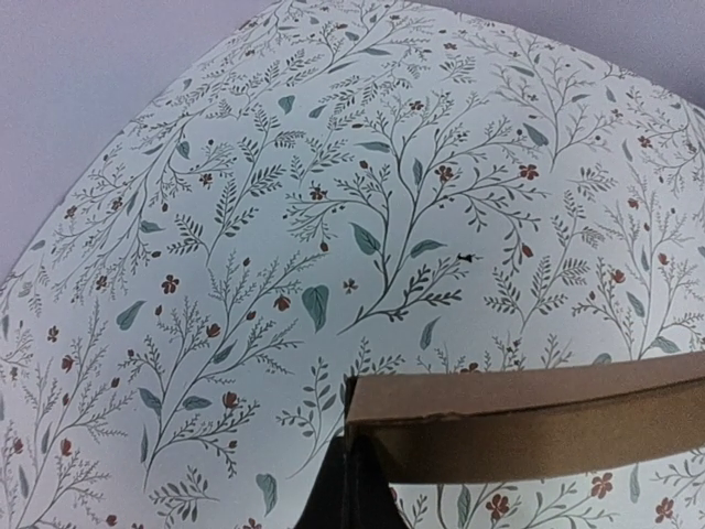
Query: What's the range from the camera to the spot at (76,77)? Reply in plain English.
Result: That's 12.3 in.
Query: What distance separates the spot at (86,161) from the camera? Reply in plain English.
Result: Around 14.6 in.
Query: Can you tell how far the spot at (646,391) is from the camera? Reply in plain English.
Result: Maybe 3.2 in.
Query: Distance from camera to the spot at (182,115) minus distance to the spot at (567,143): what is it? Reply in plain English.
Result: Something like 3.3 in.
